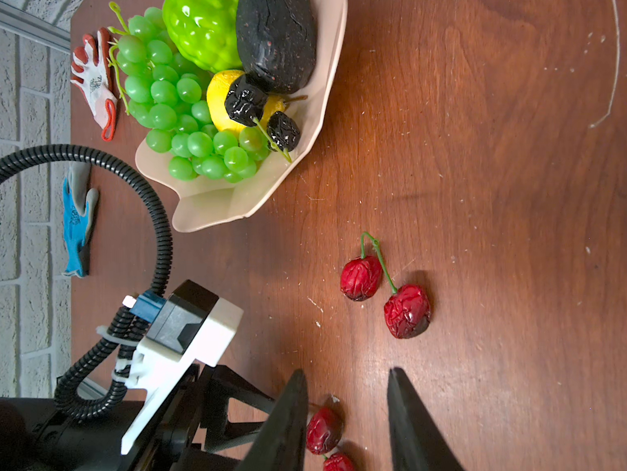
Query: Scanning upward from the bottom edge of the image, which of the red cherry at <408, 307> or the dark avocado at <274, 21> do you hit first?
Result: The red cherry
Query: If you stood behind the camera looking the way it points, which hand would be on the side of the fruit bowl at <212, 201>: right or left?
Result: Left
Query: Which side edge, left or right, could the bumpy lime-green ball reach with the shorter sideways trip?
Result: Left
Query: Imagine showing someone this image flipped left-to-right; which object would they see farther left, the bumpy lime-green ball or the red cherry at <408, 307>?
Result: The red cherry
